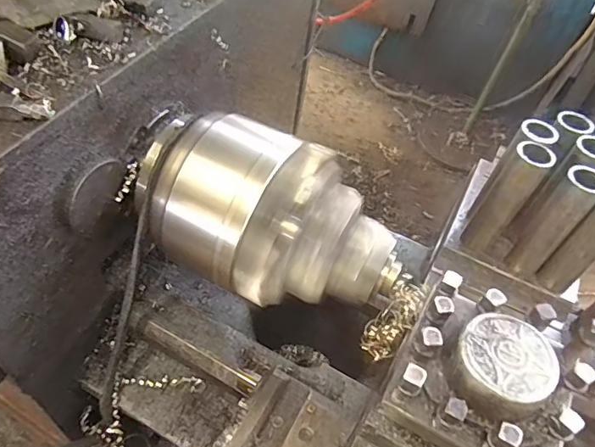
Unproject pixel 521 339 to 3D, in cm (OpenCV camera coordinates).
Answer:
(19.7, 10.3, 44.6)

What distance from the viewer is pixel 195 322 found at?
67.9cm

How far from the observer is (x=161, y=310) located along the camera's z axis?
26.91 inches

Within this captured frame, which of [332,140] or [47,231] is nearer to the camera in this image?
[47,231]

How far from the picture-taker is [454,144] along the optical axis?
88.14 inches

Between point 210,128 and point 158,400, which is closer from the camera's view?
point 210,128

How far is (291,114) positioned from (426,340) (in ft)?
2.351

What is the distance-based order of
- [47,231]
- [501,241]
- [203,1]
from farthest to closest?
[501,241], [203,1], [47,231]

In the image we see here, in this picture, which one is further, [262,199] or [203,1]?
[203,1]

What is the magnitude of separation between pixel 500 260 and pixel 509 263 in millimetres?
13

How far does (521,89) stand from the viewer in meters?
2.197

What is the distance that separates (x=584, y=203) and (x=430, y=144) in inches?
67.33

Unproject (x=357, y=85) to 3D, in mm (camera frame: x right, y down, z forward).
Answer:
(289, -681, 2499)

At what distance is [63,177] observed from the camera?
19.81 inches

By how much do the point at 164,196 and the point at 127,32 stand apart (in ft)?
0.615

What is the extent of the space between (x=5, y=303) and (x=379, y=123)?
205.8 cm

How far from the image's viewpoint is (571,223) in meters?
0.618

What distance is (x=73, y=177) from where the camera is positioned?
0.513m

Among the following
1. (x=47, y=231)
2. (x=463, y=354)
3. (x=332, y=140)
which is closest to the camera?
(x=463, y=354)

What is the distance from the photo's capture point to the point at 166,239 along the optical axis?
1.861 feet

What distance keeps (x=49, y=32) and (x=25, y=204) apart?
0.634 ft

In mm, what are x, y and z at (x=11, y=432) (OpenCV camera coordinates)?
(-772, 563, 1240)

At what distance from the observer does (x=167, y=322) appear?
678 mm
